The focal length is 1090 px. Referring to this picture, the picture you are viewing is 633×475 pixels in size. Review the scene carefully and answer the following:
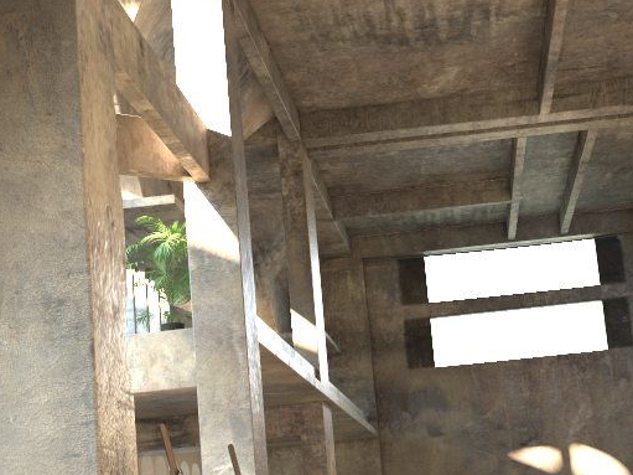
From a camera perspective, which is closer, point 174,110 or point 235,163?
point 174,110

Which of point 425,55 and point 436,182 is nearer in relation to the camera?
point 425,55

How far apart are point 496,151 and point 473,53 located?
17.1 feet

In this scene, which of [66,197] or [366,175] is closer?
[66,197]

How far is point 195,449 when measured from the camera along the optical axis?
20.5m

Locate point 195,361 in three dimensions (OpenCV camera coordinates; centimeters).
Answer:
(-144, 148, 1314)

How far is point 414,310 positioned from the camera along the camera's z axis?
29.5m

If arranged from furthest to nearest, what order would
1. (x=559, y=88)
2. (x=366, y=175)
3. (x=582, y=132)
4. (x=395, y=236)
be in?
(x=395, y=236), (x=366, y=175), (x=582, y=132), (x=559, y=88)

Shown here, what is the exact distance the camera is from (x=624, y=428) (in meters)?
27.9

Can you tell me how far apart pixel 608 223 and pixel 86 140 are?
24650mm

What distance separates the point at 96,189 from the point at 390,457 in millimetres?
23480

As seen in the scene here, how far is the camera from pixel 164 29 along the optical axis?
52.3ft

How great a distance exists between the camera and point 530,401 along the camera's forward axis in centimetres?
2842

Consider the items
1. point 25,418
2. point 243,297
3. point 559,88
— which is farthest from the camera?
point 559,88

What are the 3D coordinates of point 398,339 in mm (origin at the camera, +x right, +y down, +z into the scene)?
(2205, 2744, 29384)

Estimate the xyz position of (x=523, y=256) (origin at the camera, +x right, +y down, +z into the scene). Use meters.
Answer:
(11.13, 0.96, 58.19)

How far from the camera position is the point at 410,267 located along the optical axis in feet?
97.9

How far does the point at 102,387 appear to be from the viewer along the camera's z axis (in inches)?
228

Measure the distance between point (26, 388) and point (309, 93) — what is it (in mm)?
15031

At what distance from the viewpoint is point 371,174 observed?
24.9 meters

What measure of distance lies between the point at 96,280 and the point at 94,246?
19 cm

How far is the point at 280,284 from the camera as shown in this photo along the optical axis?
93.1 ft

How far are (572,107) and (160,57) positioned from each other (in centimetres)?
815
